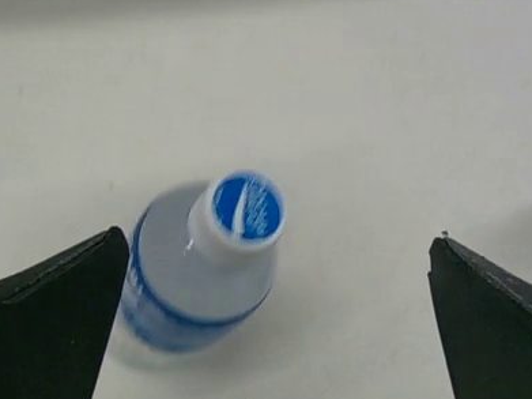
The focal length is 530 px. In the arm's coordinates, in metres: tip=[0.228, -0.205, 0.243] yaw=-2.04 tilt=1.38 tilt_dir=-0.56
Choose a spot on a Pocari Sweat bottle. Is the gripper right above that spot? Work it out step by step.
Pocari Sweat bottle: pixel (200, 274)
Where the gripper would land: (217, 295)
Offset right in the image ≈ -0.007 m
Offset up in the image ≈ 0.007 m
Image right, in the arm's axes = (cos(yaw), sin(yaw)) = (cos(-2.04), sin(-2.04)) = (-0.452, -0.892)
Image up, in the arm's axes = (-sin(yaw), cos(yaw)) = (0.892, -0.452)
Move = offset right * image right + offset up * image up = -0.007 * (-0.452, -0.892) + 0.007 * (0.892, -0.452) = (0.009, 0.003) m
Target = tip + move = (0.228, -0.205) + (0.009, 0.003) = (0.237, -0.202) m
Distance to move = sqrt(0.009^2 + 0.003^2) = 0.009 m
Lined up (within 0.02 m)? 0.009 < 0.02, so yes
